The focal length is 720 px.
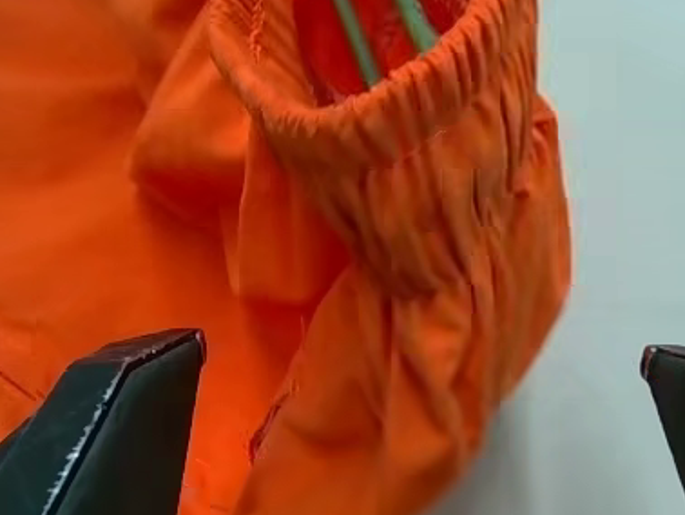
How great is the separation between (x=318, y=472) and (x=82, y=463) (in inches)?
2.22

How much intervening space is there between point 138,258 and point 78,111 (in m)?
0.052

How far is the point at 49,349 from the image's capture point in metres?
0.164

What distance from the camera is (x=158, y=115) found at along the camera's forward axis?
0.531 feet

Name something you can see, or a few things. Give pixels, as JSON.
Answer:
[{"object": "shorts", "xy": [348, 242]}]

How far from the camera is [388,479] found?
10.5cm

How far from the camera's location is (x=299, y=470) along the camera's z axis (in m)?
0.115

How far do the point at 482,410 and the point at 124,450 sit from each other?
5.5 cm

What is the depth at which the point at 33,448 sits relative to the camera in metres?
0.065

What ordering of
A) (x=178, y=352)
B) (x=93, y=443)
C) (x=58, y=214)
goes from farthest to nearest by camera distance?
1. (x=58, y=214)
2. (x=178, y=352)
3. (x=93, y=443)

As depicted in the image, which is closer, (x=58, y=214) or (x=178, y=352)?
(x=178, y=352)

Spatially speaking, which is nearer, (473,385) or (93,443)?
(93,443)

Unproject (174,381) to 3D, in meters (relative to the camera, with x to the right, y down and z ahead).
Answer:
(-0.021, 0.015, 0.088)

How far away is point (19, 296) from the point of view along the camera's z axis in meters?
0.169

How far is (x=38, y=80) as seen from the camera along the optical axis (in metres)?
0.205

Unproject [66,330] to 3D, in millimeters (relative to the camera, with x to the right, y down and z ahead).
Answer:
(-63, 17, 166)

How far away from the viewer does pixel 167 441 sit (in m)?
0.084

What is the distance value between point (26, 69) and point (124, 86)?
2.8 cm
